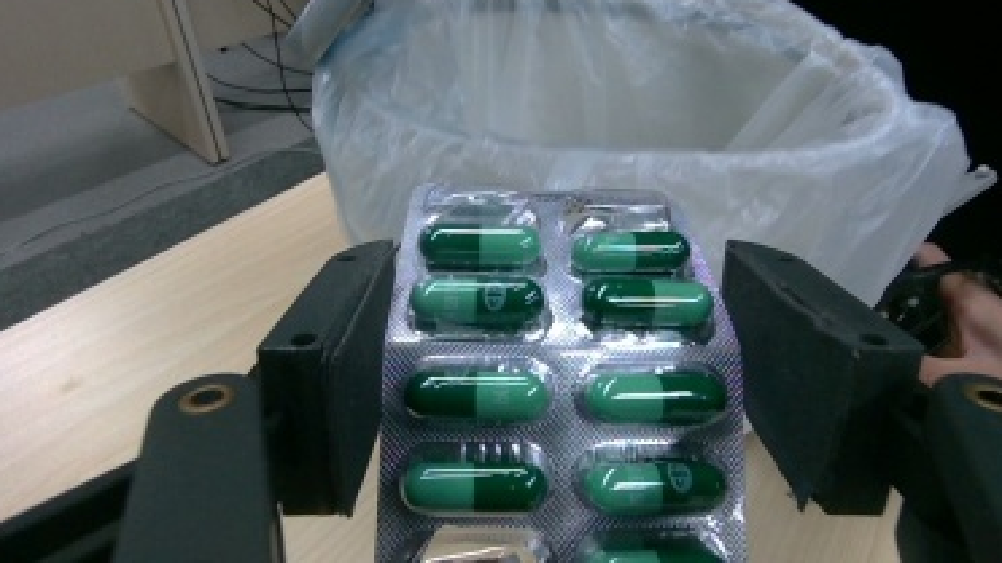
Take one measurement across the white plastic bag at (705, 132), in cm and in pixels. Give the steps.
Real size ≈ 22.7 cm
Edge pixels: (313, 85), (968, 164)
Size in pixels = √((968 − 313)² + (164 − 85)²) = 660 px
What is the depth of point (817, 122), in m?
0.241
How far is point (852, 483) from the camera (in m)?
0.075
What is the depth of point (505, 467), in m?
0.083
